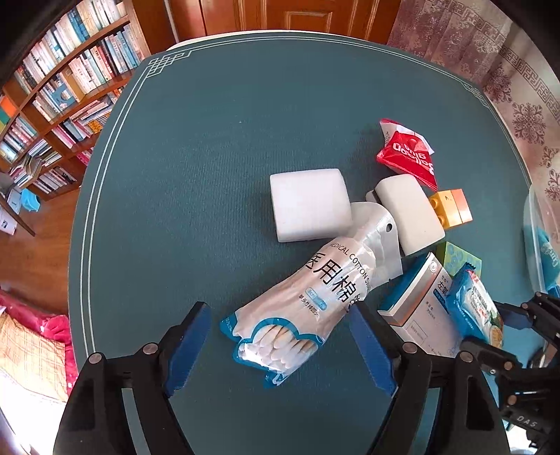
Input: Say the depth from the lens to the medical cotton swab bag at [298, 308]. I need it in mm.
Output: 110 mm.
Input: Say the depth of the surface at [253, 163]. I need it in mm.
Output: 174 mm.
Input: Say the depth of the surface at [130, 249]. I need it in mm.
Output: 156 mm.
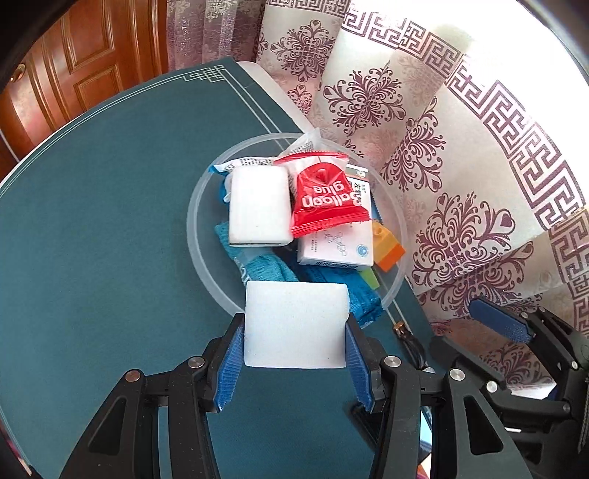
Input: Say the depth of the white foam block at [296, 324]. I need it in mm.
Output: 105 mm.
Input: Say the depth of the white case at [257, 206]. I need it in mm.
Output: 157 mm.
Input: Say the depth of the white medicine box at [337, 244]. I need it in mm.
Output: 181 mm.
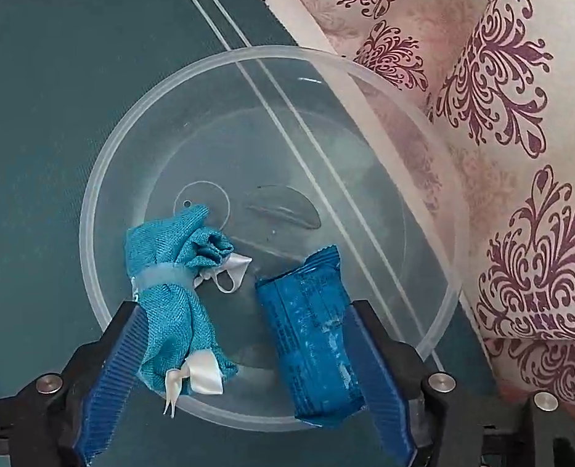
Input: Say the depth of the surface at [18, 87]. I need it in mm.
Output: 247 mm.
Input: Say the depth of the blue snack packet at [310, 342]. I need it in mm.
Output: 185 mm.
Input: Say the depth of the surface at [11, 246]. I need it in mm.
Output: 228 mm.
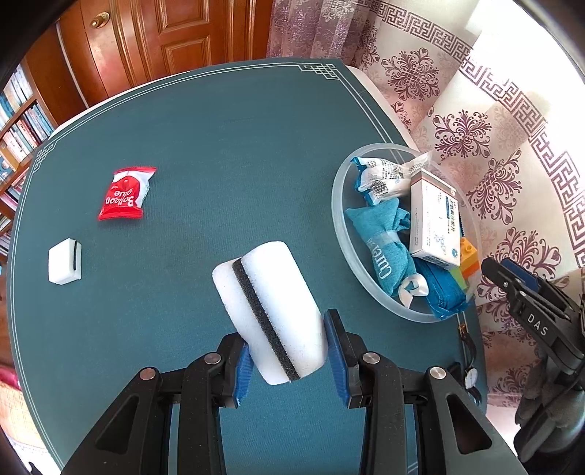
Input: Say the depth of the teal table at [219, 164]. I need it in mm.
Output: 244 mm.
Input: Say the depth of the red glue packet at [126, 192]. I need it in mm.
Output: 196 mm.
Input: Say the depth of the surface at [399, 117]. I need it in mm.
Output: 411 mm.
